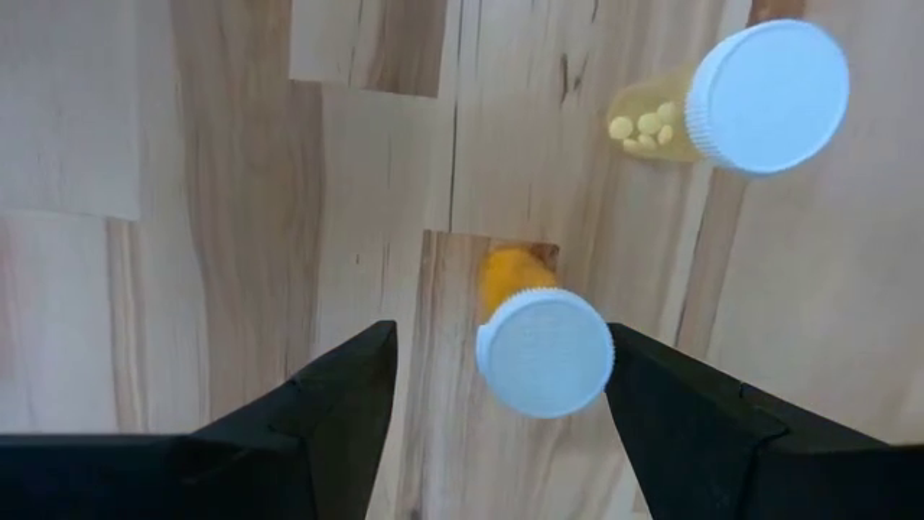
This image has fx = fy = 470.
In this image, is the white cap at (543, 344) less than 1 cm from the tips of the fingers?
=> no
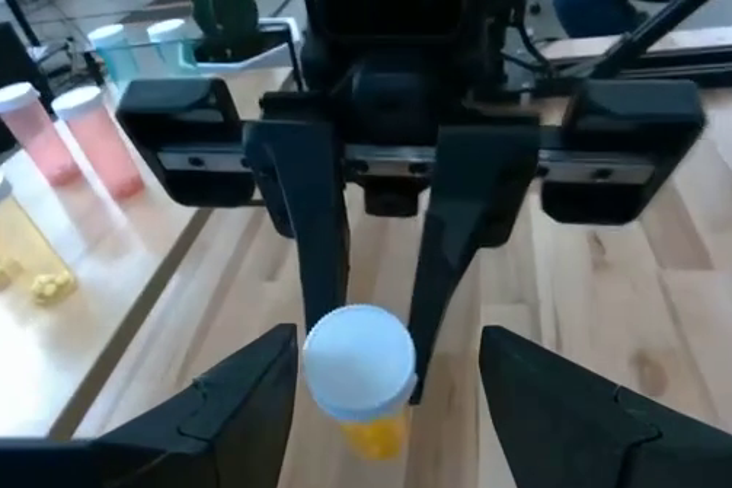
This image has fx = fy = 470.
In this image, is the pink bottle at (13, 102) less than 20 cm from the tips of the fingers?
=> no
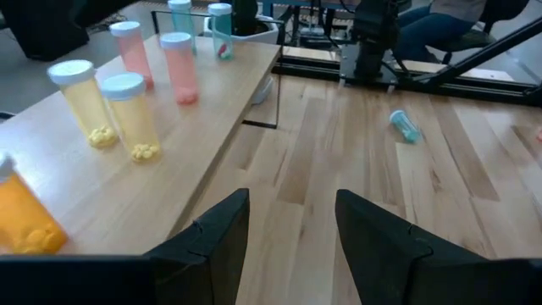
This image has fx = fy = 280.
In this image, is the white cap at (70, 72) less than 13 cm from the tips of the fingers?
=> no
